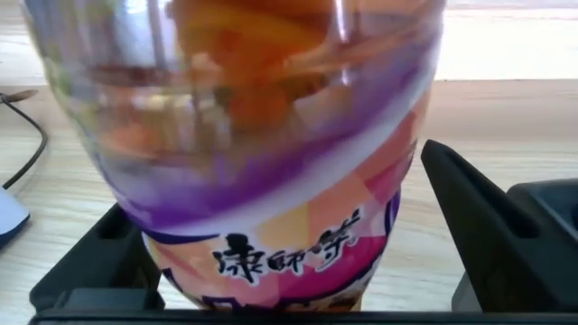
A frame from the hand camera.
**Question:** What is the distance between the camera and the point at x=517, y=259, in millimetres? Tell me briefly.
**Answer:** It's about 70 mm away.

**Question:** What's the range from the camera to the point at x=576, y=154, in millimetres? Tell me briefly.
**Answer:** 250 mm.

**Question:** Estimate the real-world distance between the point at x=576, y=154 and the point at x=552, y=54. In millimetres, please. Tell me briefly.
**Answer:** Around 142 mm.

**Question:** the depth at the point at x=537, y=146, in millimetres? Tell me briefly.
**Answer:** Somewhere near 262 mm.

